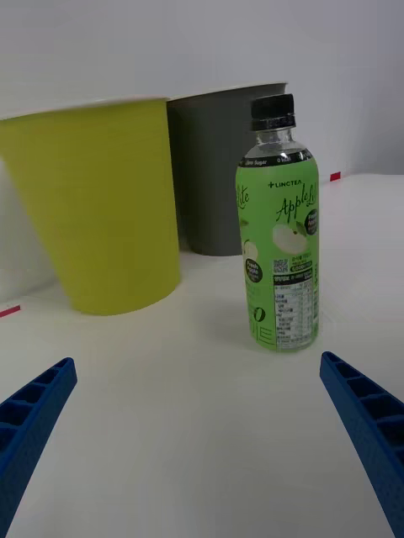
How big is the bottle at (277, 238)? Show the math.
Actual span ≈ 20.3 cm
Edge pixels: (275, 95), (280, 351)
Apparent span = sqrt((280 - 275)^2 + (351 - 95)^2) = 256 px
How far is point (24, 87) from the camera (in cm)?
43.2
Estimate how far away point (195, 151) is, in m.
0.448
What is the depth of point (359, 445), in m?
0.107
